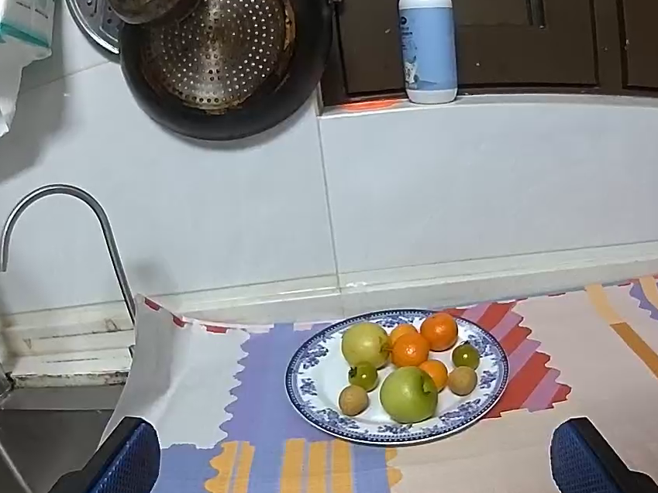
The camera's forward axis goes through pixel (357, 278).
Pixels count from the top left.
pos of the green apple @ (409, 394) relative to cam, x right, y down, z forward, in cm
(4.5, 8.9, 38.2)

